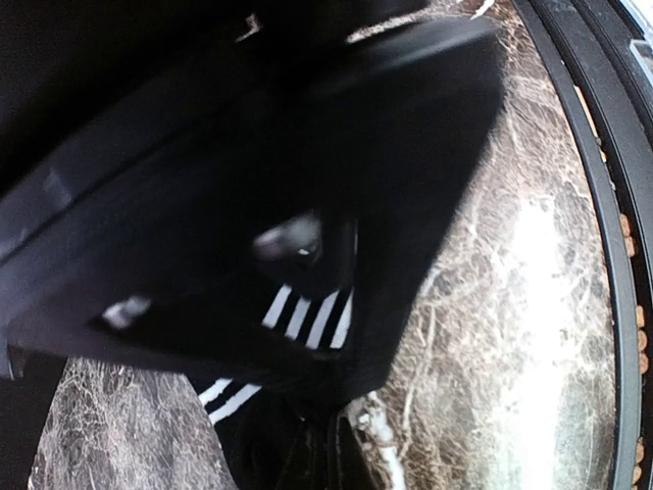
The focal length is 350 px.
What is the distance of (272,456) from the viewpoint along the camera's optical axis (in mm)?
107

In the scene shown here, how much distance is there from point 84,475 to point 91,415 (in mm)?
41

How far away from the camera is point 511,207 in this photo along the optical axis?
0.117 metres

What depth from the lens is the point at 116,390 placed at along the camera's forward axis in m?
0.151

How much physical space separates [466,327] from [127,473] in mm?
173

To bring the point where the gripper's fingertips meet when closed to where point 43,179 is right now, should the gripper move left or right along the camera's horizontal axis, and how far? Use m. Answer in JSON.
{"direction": "left", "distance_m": 0.025}

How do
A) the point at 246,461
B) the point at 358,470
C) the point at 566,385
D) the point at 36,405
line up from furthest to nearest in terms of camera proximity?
the point at 36,405
the point at 246,461
the point at 566,385
the point at 358,470

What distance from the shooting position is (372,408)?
0.111 metres

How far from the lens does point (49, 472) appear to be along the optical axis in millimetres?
151

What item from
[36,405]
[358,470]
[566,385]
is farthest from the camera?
[36,405]

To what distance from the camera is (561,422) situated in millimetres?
87

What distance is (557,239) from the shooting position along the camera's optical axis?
0.107m

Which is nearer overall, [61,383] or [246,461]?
[246,461]

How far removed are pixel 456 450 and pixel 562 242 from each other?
0.082 m

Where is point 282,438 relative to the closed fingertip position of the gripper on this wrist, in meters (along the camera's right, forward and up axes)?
(-0.015, 0.018, -0.015)

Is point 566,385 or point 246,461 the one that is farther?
point 246,461

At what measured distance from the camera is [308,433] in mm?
77

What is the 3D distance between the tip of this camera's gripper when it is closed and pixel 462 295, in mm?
64

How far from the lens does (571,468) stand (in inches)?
3.14

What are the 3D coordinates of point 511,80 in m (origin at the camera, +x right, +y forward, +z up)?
(0.090, 0.133, 0.077)

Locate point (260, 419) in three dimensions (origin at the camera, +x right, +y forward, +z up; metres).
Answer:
(-0.021, 0.115, -0.062)

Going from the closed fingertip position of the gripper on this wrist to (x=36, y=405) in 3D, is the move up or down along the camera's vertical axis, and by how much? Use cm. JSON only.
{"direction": "down", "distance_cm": 5.0}

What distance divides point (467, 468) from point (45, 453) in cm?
25.2

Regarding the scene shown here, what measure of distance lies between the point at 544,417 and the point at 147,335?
11.8 cm

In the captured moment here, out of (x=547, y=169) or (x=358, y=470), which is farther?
(x=547, y=169)

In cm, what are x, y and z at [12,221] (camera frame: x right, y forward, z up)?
(-2.8, 2.3, 0.2)

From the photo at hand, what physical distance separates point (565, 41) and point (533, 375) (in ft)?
0.536
